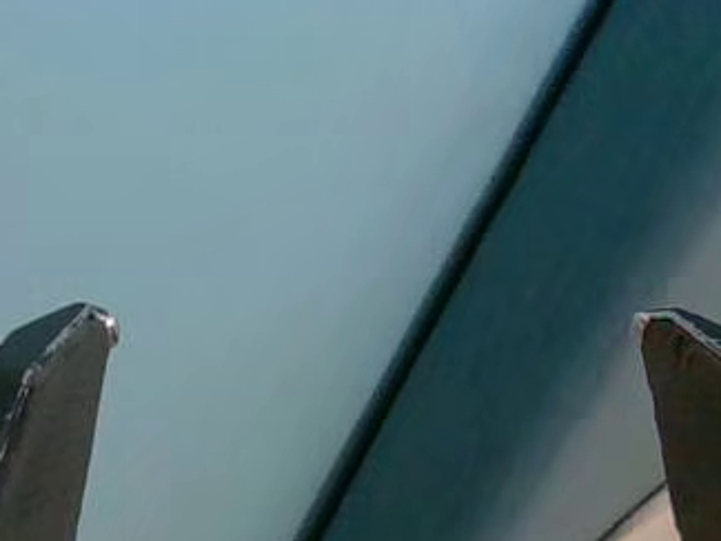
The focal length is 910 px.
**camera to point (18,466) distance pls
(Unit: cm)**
7.9 centimeters or so.

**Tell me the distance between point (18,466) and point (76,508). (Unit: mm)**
Somewhere around 20 millimeters.

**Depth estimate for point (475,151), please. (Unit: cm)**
Point (475,151) sits about 40.9 centimeters away.

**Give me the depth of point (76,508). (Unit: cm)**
Around 9.7 centimeters.

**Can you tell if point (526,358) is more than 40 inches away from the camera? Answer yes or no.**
no

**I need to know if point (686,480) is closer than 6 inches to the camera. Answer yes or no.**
yes

